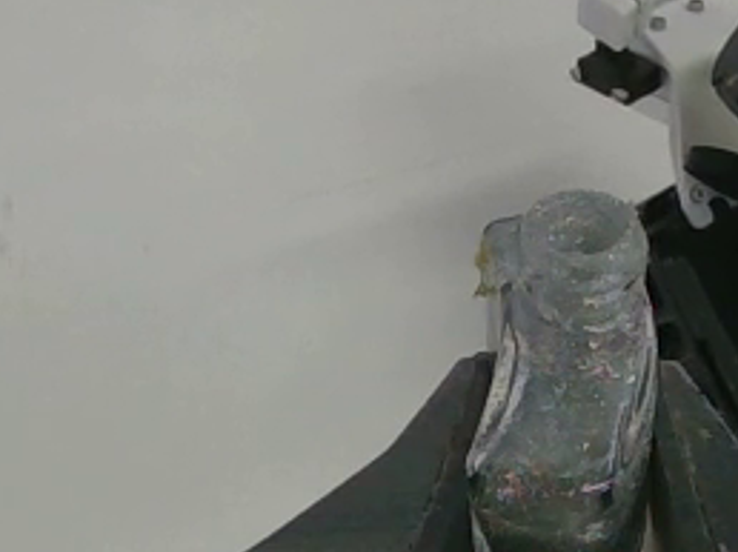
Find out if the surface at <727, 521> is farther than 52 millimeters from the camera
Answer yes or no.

Yes.

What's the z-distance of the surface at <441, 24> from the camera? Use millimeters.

567 millimeters.

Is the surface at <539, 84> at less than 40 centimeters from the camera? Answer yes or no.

No.

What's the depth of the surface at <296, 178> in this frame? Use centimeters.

53.1 centimeters.

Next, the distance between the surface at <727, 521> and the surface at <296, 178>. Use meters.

0.451 meters.

